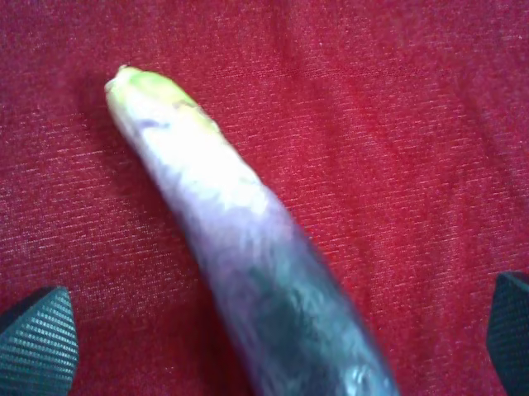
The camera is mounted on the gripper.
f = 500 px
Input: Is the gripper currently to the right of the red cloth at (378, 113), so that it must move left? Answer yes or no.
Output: no
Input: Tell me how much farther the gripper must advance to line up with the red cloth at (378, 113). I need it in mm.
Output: 112
